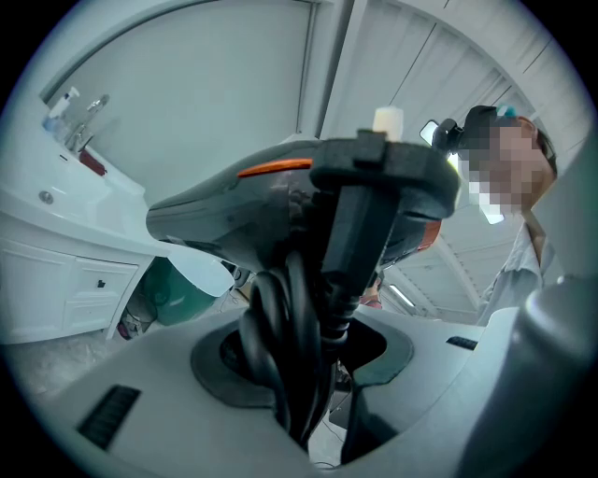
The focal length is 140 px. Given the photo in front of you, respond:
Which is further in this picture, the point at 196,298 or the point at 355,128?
the point at 355,128

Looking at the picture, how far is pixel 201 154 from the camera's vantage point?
37.59 inches

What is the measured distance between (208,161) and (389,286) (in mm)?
5029

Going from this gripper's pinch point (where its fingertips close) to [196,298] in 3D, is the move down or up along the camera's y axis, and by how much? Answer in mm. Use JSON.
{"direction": "down", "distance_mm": 399}

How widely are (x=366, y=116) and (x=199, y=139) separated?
5.906 feet

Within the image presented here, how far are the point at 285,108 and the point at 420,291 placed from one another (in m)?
5.045

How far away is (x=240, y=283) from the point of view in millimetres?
2065

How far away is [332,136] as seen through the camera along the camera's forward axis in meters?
1.837

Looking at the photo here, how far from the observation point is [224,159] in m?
1.210

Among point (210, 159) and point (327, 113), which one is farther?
point (327, 113)

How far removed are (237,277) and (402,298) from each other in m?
4.638

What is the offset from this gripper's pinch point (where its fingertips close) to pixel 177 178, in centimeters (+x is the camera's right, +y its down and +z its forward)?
(-102.3, -53.8, 80.0)

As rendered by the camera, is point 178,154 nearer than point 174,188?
Yes

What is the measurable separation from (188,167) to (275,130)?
108.6 centimetres

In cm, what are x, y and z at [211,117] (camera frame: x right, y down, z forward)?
(-67.2, -91.4, 77.5)

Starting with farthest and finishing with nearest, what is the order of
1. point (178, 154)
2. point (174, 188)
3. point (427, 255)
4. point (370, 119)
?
1. point (427, 255)
2. point (370, 119)
3. point (174, 188)
4. point (178, 154)

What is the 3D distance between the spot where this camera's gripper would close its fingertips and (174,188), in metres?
1.441

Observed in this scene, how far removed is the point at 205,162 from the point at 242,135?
45.5cm

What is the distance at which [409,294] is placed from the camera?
3526 millimetres

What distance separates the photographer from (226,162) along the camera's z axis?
1265mm

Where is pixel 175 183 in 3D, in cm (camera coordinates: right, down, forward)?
(-104.8, -45.0, 91.6)

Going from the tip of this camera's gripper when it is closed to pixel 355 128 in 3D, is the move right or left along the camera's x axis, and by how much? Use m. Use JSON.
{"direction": "right", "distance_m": 0.722}

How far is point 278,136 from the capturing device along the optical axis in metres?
1.599

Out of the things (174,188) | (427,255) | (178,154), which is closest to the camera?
(178,154)

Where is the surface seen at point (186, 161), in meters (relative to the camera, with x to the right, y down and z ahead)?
(-0.916, -0.606, 0.878)

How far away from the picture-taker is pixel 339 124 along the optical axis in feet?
5.240

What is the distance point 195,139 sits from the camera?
812mm
